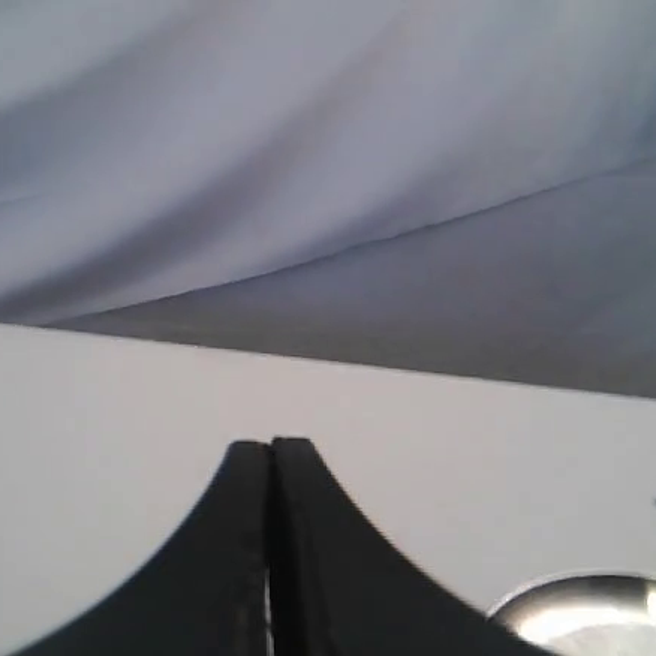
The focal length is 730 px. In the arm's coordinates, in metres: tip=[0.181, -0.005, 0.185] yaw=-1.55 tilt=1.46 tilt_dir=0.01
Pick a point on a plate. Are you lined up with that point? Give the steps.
Plate: at (628, 635)
Spot straight below the gripper: below the picture
Offset right in the picture ≈ 0.227 m
Offset up in the picture ≈ 0.197 m
Picture right, in the arm's axes = (cos(yaw), sin(yaw)) = (cos(-1.55), sin(-1.55)) = (0.021, -1.000)
Picture up, in the arm's axes = (-sin(yaw), cos(yaw)) = (1.000, 0.021)
Move = offset right × picture right + offset up × picture up = 0.227 × (0.021, -1.000) + 0.197 × (1.000, 0.021) = (0.202, -0.223) m
Target = tip + move = (0.181, -0.005) + (0.202, -0.223) = (0.383, -0.228) m
Distance to move = √(0.202² + (-0.223)²) = 0.301 m
Lined up (within 0.02 m)? 0.301 ≥ 0.02, so no
